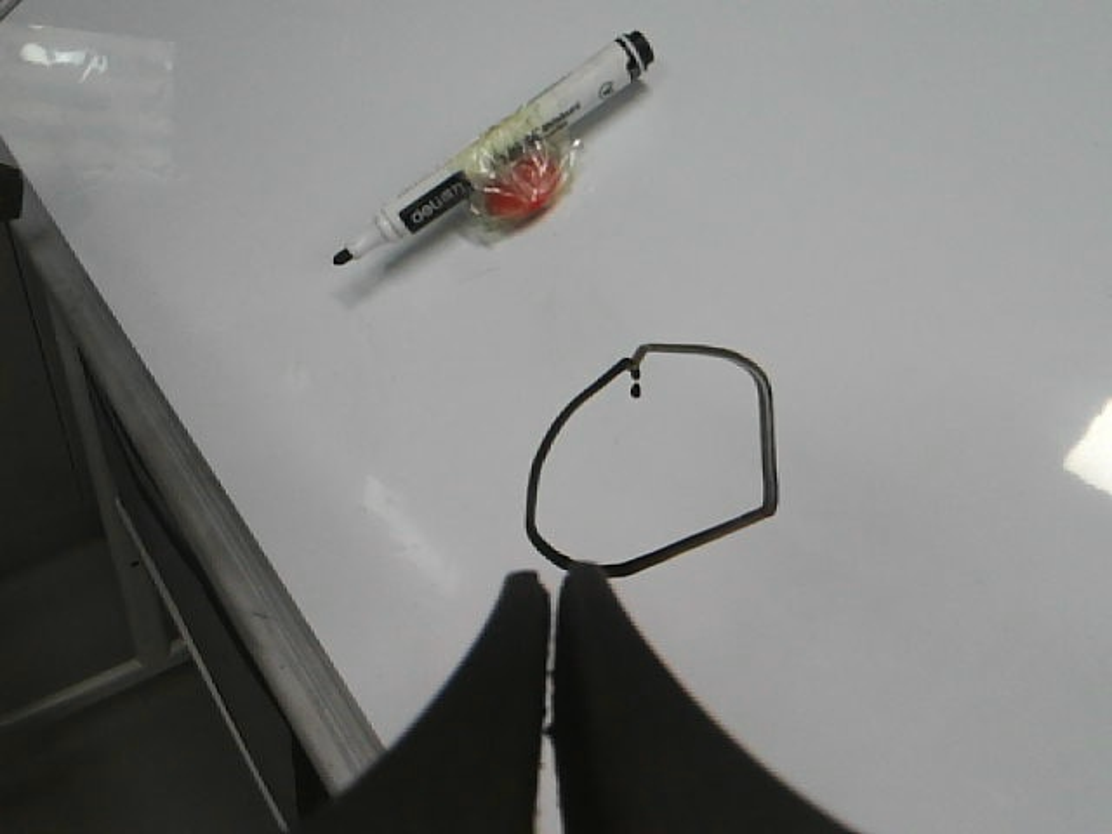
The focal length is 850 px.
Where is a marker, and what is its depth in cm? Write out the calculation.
Position in the image: (622, 59)
Edges: (337, 264), (647, 44)
Size in the image = √((647 - 337)² + (264 - 44)²) = 380 px
Actual size ≈ 14.1 cm
Depth = focal length × actual size / size in the image = 850 × 14.1 / 380 = 31.5 cm
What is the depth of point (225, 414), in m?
0.34
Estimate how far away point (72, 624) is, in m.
1.14
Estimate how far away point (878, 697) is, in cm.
21.8
